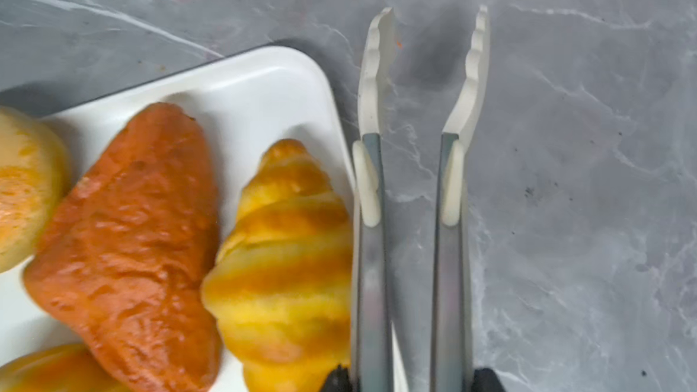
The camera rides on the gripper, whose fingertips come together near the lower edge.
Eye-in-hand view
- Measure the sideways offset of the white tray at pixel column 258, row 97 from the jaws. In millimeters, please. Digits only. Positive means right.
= -88
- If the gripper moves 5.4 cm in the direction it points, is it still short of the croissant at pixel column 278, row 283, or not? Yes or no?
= Yes
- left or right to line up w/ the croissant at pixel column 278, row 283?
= left
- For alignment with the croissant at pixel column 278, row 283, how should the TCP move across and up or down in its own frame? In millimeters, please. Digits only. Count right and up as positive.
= [-54, -33]
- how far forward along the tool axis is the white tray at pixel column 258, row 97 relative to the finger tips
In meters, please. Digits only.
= 0.170
